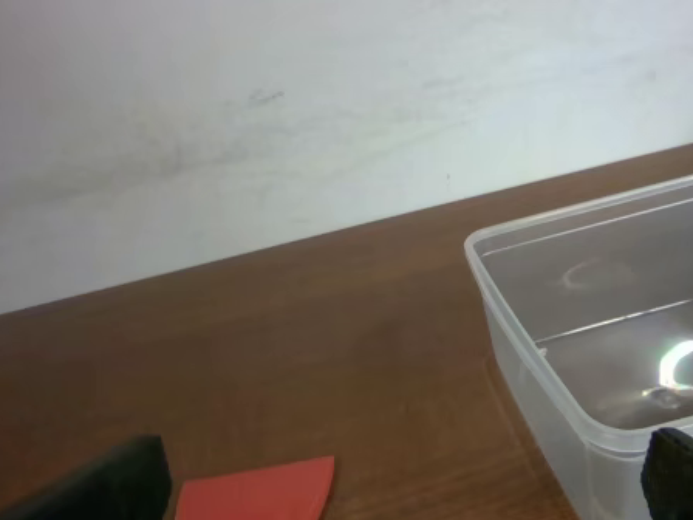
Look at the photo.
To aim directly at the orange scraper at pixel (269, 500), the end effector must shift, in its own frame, down.
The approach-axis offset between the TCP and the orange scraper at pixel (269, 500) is 0.13 m.
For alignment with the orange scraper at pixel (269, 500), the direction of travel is left.
